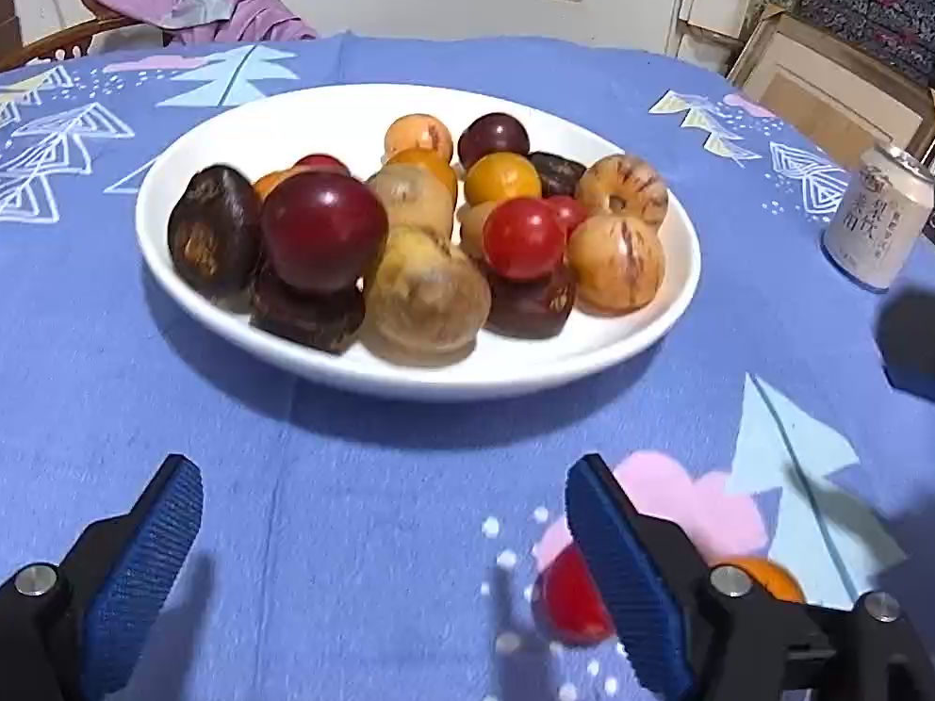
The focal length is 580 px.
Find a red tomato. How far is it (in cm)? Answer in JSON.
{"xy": [524, 236], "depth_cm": 19.3}
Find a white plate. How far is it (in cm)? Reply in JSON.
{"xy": [341, 122], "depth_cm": 33.3}
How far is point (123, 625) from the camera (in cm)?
7.2
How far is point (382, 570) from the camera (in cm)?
15.6
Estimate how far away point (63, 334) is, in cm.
21.6
